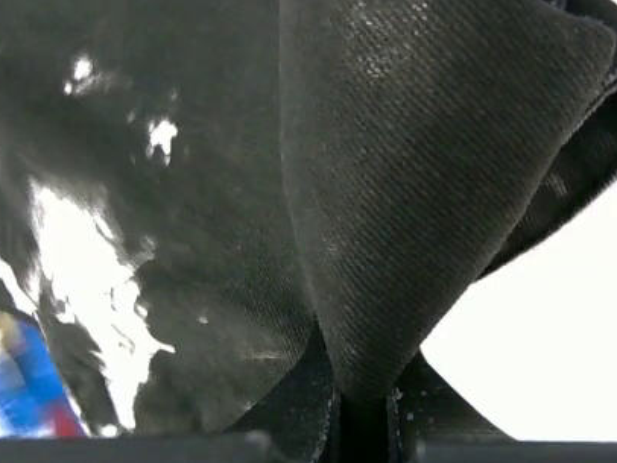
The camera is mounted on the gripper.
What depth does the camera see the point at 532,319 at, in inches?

Roughly 10.4 in.

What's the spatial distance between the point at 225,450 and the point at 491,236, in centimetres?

It comes to 5.8 cm.

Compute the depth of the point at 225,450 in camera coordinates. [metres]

0.035 m, roughly.

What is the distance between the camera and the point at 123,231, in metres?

Close to 0.222 m.

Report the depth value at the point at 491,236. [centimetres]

The point at 491,236 sits about 8.3 cm away.

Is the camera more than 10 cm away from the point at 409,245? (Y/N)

N.

